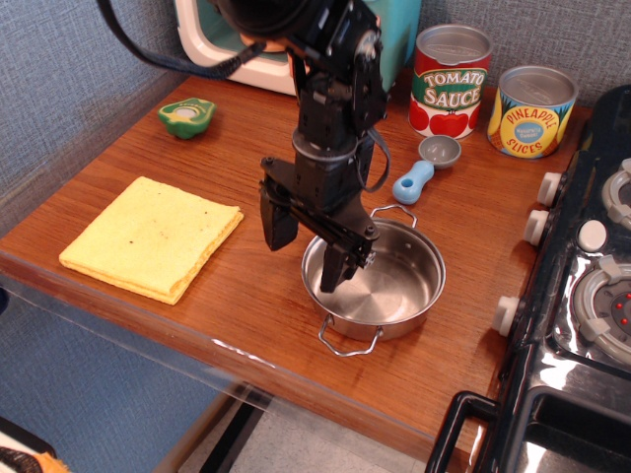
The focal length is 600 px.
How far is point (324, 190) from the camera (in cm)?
37.1
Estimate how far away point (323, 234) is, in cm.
40.2
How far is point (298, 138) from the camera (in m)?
0.359
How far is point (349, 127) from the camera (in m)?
0.349
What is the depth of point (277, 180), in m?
0.417
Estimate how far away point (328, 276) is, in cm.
40.5
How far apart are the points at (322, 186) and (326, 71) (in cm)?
6.9
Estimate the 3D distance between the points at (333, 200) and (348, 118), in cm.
6.1
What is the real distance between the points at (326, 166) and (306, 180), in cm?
2.5
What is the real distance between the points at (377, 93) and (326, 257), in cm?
11.3
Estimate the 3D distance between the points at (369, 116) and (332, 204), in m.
0.066
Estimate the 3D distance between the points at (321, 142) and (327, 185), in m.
0.030
